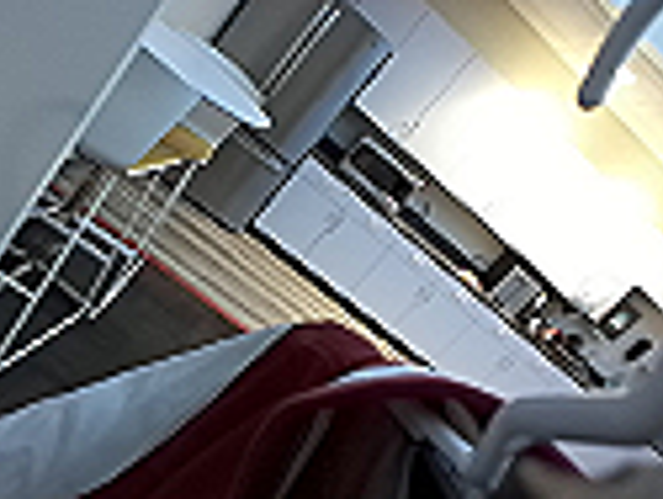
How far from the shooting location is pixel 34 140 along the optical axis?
1.118 ft

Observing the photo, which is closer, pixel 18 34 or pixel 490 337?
pixel 18 34

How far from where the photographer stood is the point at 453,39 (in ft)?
12.501

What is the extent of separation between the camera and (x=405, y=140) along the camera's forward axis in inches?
156.72

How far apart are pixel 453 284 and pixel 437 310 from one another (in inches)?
11.16

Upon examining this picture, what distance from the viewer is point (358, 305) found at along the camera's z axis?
4.264 metres

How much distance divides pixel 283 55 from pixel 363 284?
196.4 cm

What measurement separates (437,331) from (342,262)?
1.096m

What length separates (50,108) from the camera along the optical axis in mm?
332

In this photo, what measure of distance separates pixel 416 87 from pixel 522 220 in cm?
146.3

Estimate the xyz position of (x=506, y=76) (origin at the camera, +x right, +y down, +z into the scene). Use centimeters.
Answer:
(144.5, -142.0, 388.3)

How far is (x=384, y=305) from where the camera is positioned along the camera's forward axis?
4.262 meters

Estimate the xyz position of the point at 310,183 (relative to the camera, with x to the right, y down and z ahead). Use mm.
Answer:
(-171, -552, 4011)

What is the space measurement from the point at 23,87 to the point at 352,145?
3.779 m

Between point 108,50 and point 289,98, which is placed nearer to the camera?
point 108,50

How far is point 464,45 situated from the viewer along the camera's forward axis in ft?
12.514

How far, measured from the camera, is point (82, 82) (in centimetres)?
32.9

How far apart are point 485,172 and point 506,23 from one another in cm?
118.6

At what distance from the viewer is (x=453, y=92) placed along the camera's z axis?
3.891 meters

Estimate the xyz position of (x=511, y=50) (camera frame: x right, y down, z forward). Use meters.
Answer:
(1.474, -1.623, 3.846)

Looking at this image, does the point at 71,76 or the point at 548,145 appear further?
the point at 548,145
